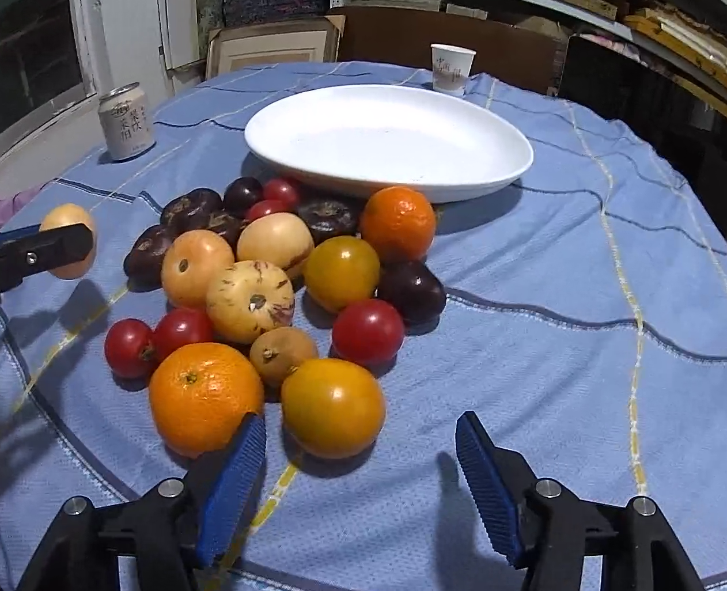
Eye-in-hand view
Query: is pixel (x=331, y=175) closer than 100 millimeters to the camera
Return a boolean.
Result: False
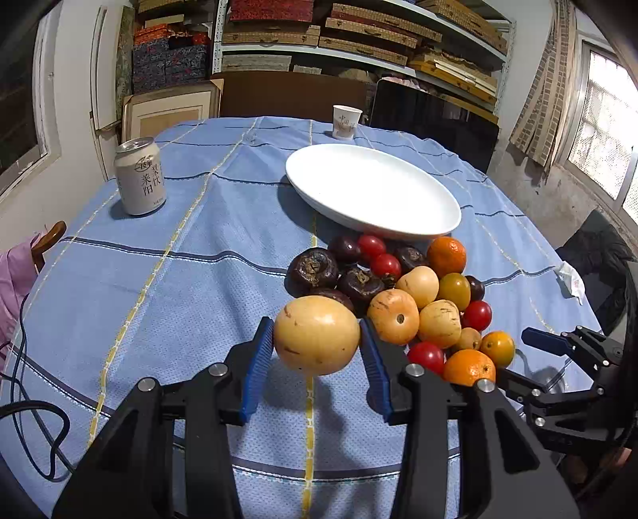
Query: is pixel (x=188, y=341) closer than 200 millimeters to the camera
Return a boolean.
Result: True
